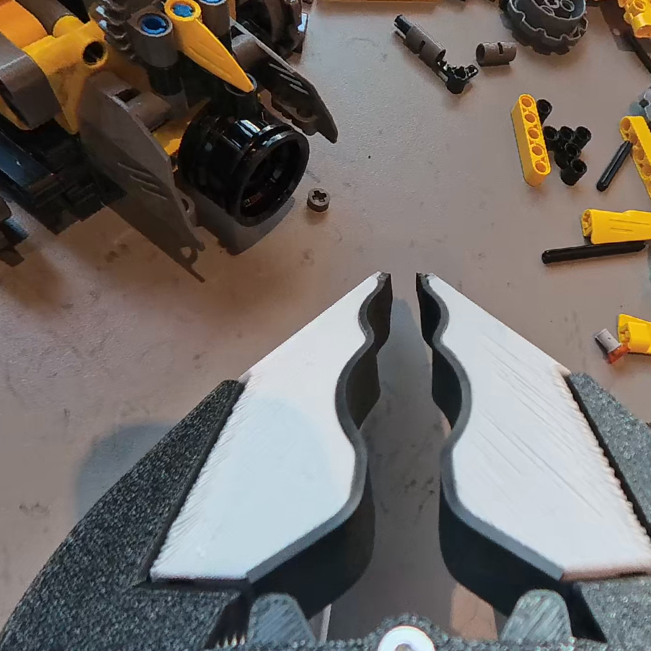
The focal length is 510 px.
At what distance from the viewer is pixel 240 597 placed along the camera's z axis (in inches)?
2.51

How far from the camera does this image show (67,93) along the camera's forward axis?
129 millimetres

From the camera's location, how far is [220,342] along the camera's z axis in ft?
0.52

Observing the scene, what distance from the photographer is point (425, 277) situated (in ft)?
0.47

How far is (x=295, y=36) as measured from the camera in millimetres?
182

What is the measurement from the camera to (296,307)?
0.17 meters

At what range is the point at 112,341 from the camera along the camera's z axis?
0.514 feet

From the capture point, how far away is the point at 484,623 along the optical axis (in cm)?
13.7
